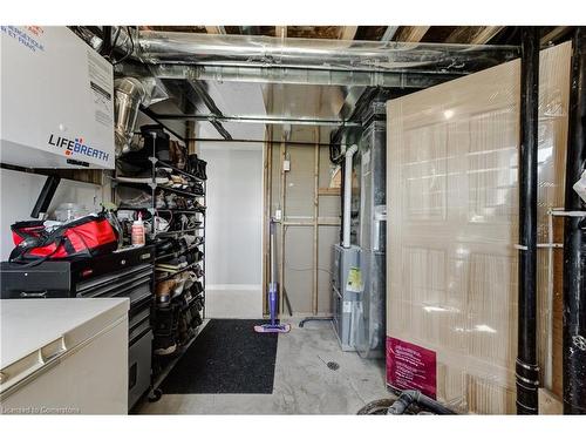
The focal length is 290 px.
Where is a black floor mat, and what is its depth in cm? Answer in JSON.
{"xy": [226, 360], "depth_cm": 209.1}
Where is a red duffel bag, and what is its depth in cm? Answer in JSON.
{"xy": [63, 239], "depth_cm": 120.6}
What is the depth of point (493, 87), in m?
1.401
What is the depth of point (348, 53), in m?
1.452
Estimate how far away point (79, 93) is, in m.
1.206
